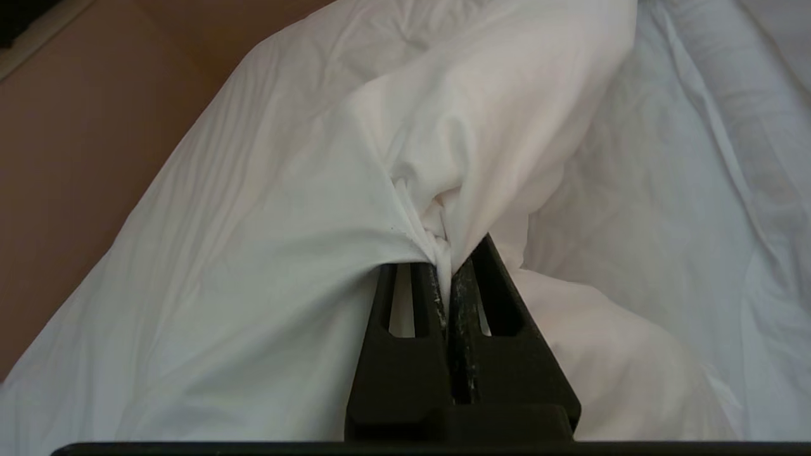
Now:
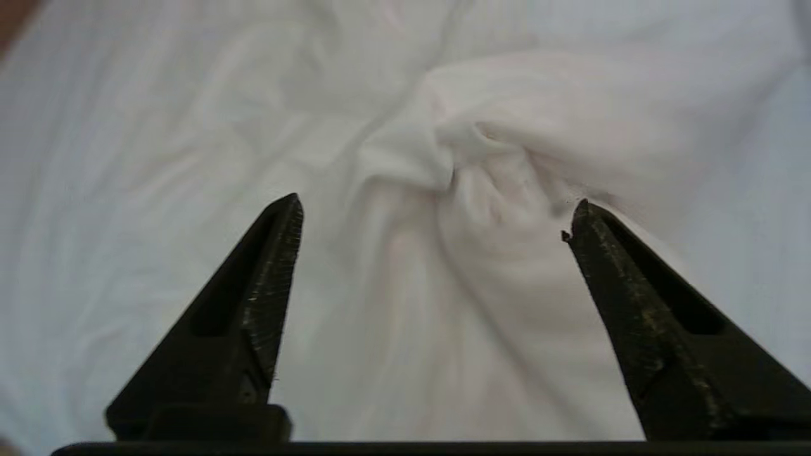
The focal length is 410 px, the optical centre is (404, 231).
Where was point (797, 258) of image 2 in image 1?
[749, 354]
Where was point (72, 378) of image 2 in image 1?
out of view
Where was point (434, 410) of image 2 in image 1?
out of view
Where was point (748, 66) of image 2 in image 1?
[691, 205]
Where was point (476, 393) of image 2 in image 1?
out of view
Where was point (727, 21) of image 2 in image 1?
[672, 172]
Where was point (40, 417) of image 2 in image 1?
out of view
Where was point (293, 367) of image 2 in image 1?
out of view
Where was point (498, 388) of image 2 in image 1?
out of view
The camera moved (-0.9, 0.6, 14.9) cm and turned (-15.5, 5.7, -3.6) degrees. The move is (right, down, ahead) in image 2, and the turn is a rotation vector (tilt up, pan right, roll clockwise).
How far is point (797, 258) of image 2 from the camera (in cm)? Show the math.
In image 1: (749, 354)
Lens distortion: too large to triangulate
Depth by eye ≈ 32.8 cm
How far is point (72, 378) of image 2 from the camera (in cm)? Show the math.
In image 1: out of view, so can't triangulate
Depth by eye ≈ 54.2 cm
